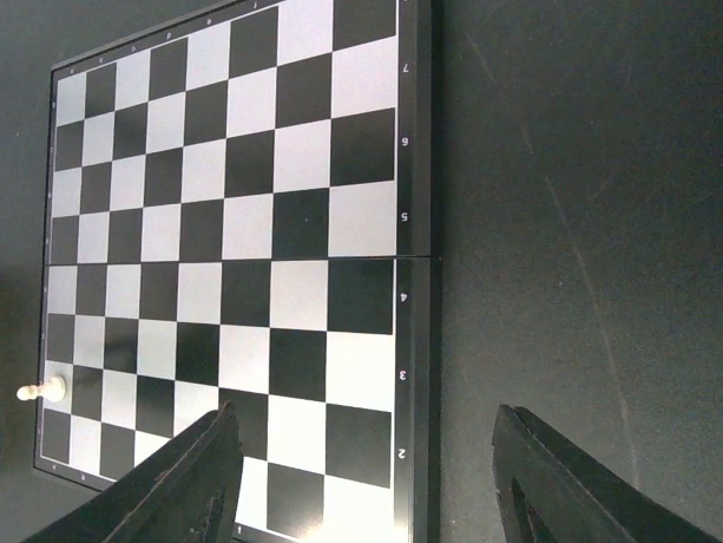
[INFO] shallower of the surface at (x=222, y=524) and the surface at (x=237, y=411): surface at (x=222, y=524)
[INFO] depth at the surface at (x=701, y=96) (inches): 6
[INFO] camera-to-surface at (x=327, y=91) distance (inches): 8
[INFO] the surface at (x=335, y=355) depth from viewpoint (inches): 8
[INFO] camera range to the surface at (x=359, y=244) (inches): 8
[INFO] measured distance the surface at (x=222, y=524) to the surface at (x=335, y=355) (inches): 5
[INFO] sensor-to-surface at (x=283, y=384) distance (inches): 8
